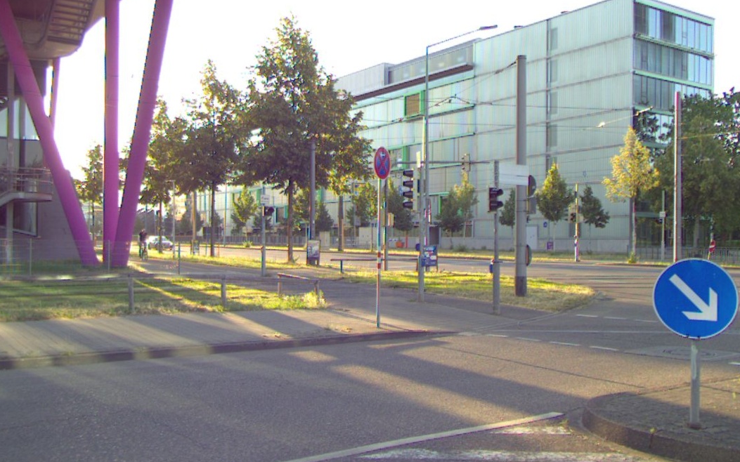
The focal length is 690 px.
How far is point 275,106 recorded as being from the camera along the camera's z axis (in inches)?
1410

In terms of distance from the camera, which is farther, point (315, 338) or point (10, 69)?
point (10, 69)

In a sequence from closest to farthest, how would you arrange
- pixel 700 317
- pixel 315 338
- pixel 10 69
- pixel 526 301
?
pixel 700 317, pixel 315 338, pixel 526 301, pixel 10 69

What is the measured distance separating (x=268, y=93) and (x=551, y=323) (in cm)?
2522

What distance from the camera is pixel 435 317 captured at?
1485 centimetres

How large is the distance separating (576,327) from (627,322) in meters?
1.58

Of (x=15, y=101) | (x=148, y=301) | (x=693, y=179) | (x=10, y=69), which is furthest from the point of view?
(x=693, y=179)

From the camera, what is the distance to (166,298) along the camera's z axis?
53.3 ft

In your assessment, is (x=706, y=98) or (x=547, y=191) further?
(x=706, y=98)

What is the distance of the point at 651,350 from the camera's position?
10460mm

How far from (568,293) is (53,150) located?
21.9 m

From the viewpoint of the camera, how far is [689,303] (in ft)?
18.4

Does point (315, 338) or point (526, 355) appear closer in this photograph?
point (526, 355)

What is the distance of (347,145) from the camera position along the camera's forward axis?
125ft

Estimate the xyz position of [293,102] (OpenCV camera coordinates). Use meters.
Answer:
(-4.41, -7.01, 39.10)

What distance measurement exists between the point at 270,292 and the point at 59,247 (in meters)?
19.7

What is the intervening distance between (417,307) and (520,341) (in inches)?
205

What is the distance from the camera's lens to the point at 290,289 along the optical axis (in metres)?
19.7

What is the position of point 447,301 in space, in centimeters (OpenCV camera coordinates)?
(188, 169, 1761)

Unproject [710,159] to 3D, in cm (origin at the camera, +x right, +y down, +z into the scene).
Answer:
(2873, -589, 6280)

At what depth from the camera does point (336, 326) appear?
11931 millimetres

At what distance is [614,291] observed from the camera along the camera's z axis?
800 inches

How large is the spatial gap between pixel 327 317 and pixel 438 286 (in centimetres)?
838
